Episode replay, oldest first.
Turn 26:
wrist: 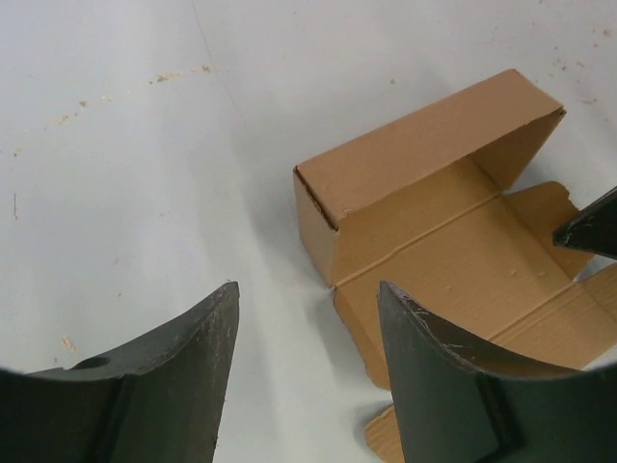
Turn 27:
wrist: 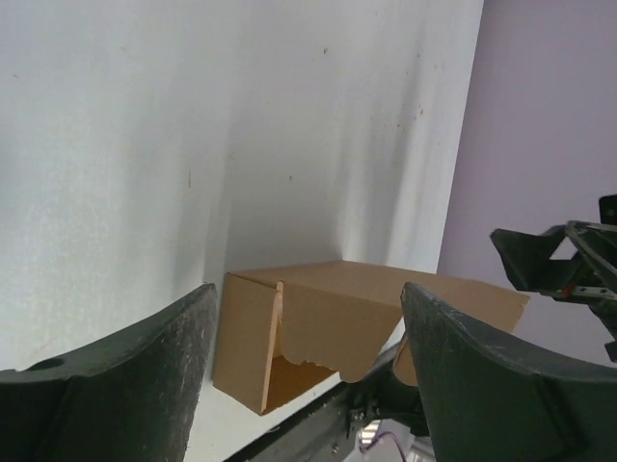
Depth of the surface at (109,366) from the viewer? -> 2.9 in
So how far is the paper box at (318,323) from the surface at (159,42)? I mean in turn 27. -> 7.2 in
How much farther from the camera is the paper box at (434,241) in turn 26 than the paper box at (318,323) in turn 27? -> 3.2 in
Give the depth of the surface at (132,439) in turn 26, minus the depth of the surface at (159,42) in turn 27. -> -5.4 in
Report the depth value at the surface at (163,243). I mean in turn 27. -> 9.0 in
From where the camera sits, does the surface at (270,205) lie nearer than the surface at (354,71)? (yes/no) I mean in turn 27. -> yes
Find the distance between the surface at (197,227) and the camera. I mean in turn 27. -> 9.8 in
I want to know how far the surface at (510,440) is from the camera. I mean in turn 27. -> 2.7 in
